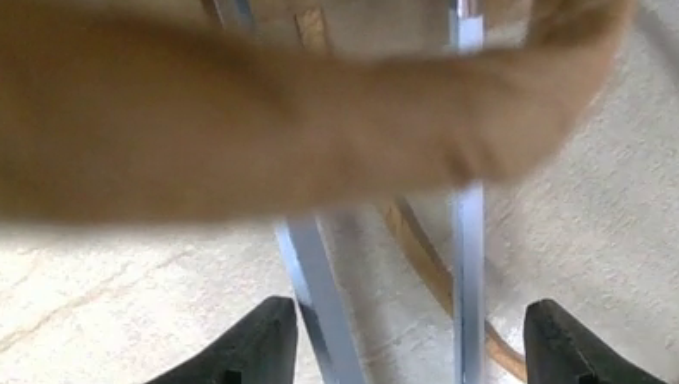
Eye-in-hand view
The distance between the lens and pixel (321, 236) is 7 inches.
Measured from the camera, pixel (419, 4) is 6 inches away.
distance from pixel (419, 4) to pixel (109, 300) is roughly 4 inches
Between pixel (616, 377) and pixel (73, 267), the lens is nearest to pixel (616, 377).
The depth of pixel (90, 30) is 6 inches.
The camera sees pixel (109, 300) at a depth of 7 inches.
